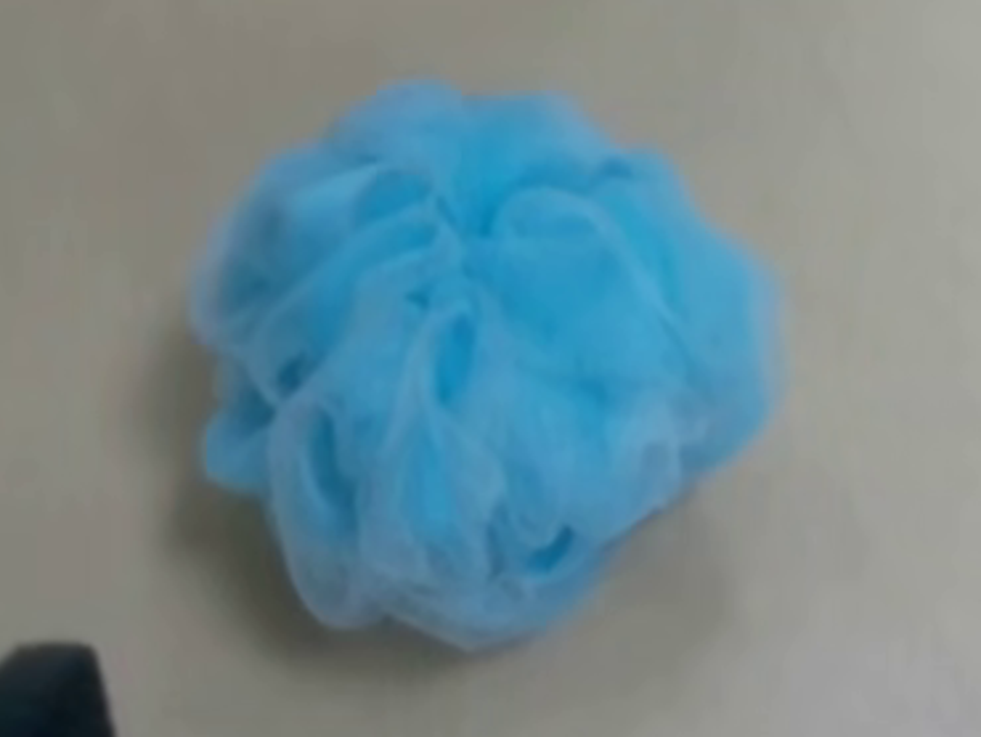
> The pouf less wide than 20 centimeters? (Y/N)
Y
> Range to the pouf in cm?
I'd say 35.3 centimeters.
